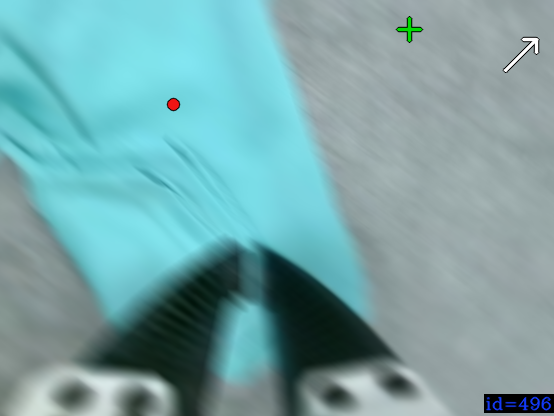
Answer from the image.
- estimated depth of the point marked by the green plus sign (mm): 197
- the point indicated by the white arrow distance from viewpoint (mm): 216
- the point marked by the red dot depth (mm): 176
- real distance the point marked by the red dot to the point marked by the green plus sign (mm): 122
